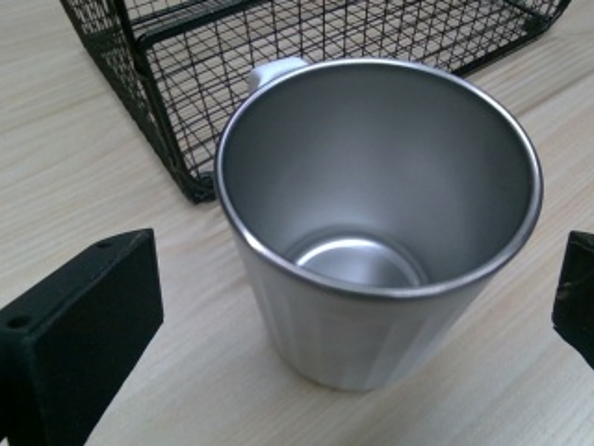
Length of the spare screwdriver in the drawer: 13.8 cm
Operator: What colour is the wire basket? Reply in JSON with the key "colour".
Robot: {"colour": "black"}
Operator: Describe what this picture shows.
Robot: An empty metal cup stands on a light wooden surface in front of a wire mesh basket, with dark gripper fingers at the left and right edges.
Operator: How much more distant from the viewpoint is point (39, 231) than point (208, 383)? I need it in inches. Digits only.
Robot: 2.0
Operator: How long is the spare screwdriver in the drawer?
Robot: It is 13.8 cm long.
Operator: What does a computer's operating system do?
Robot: It manages the computer's hardware and lets other programs run on it.
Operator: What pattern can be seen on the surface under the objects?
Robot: The surface has a light wood-grain pattern.
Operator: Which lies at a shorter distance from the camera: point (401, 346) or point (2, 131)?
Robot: point (401, 346)
